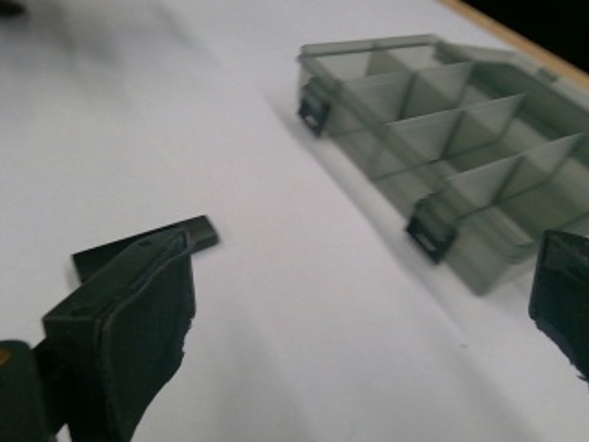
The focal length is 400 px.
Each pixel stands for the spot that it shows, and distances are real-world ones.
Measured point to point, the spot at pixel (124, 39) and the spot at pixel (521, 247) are 33.1 centimetres apart.
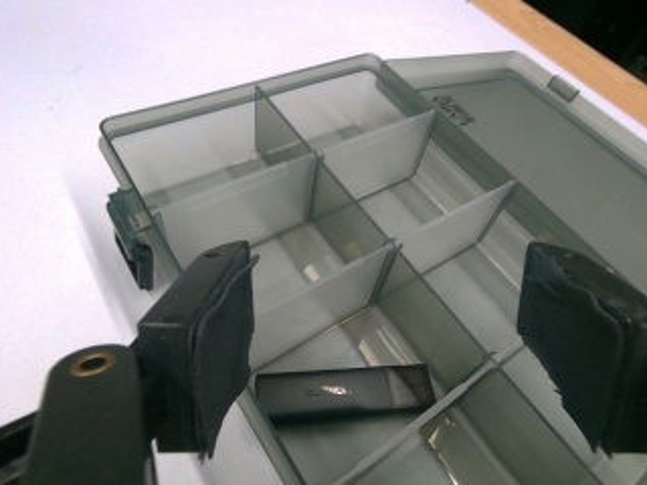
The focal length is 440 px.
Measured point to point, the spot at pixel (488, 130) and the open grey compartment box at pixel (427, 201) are 7.2 centimetres apart.
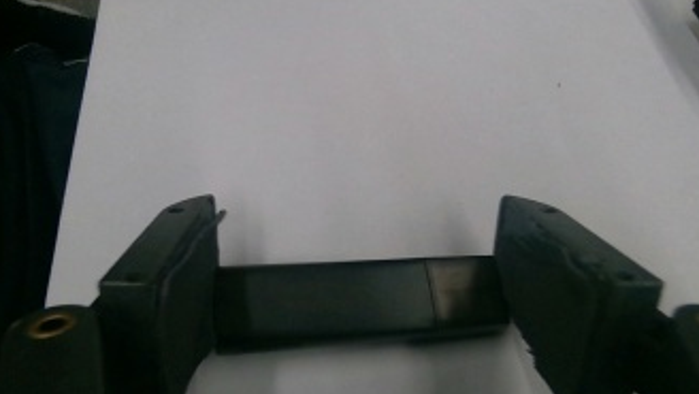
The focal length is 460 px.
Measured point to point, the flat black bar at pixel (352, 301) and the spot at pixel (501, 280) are 2.9 centimetres apart.
